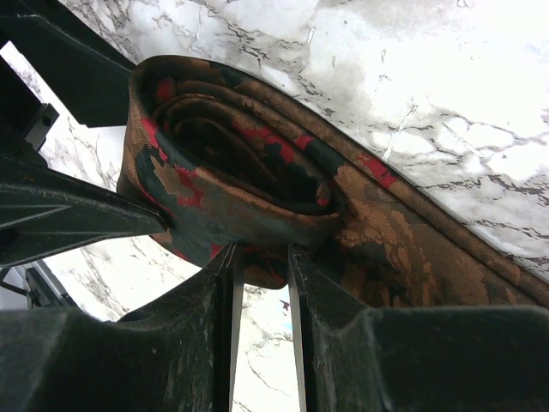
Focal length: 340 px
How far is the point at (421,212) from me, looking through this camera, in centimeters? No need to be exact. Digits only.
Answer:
13
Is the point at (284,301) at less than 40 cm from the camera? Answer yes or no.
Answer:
Yes.
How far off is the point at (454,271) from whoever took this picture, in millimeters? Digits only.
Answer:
126
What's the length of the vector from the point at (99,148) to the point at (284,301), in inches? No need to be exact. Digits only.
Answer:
8
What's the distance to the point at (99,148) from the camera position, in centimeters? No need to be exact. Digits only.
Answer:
28
